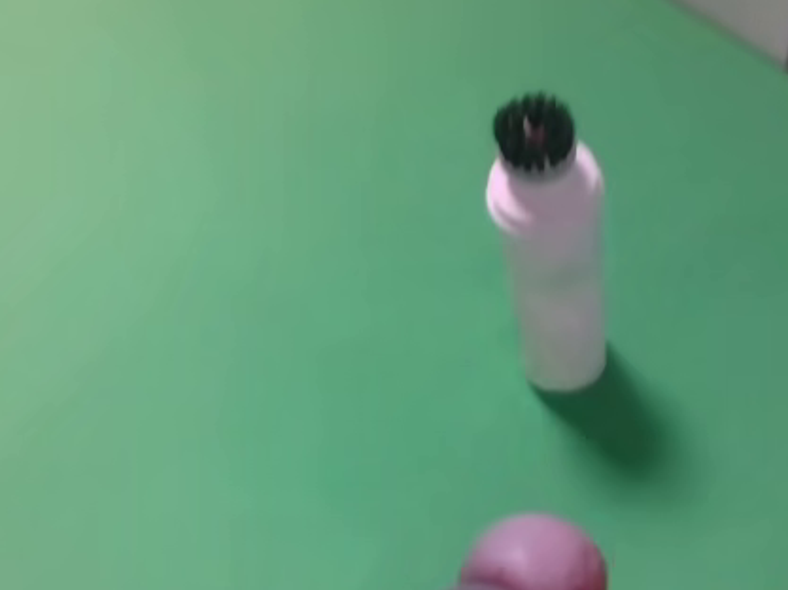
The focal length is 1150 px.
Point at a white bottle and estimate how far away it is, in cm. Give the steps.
Location: (543, 203)
Opposite edges: (504, 244), (600, 243)
Apparent size = sqrt((600 - 504)^2 + (244 - 243)^2) = 96 px
Physical size ≈ 3.4 cm
Depth = focal length * physical size / apparent size = 1150 * 3.4 / 96 = 40.7 cm
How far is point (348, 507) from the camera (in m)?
0.465
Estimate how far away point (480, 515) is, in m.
0.458
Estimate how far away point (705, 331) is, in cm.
49.0
